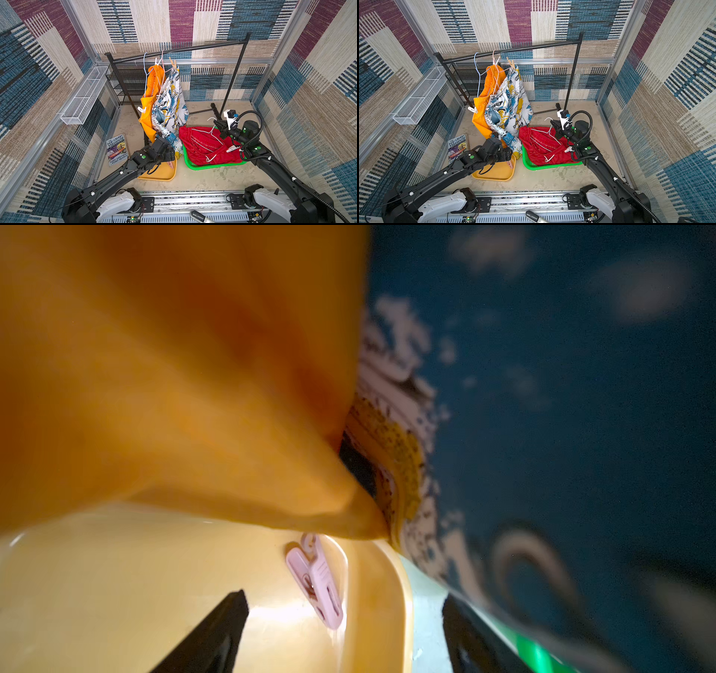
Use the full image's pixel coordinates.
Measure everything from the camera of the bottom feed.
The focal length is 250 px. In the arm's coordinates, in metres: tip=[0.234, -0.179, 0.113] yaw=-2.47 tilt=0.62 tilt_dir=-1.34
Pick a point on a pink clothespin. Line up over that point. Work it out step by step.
Pink clothespin: pixel (316, 583)
Spot straight below the gripper: (311, 529)
Gap right in the picture ≈ 0.003 m
Gap up in the picture ≈ -0.035 m
Picture right, in the arm's axes = (cos(yaw), sin(yaw)) = (cos(-2.47), sin(-2.47)) = (-0.783, -0.622)
Picture up, in the arm's axes = (-sin(yaw), cos(yaw)) = (0.622, -0.783)
Move = gap right * picture right + gap up * picture up = 0.003 * (-0.783, -0.622) + (-0.035) * (0.622, -0.783) = (-0.024, 0.026) m
New position = tip + move = (0.234, -0.179) + (-0.024, 0.026) = (0.210, -0.153) m
Distance to move = sqrt((-0.024)^2 + 0.026^2) = 0.035 m
Lined up already (within 0.02 m)? 0.035 >= 0.02, so no
